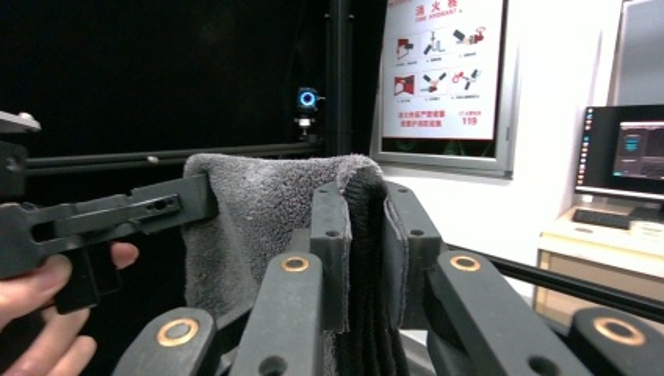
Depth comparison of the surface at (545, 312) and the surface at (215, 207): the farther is the surface at (545, 312).
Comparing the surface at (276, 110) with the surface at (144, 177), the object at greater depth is the surface at (276, 110).
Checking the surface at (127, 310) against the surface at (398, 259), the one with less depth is the surface at (398, 259).
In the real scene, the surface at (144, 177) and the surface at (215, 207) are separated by 99.5 cm, point to point.
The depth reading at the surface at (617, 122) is 132.3 cm.
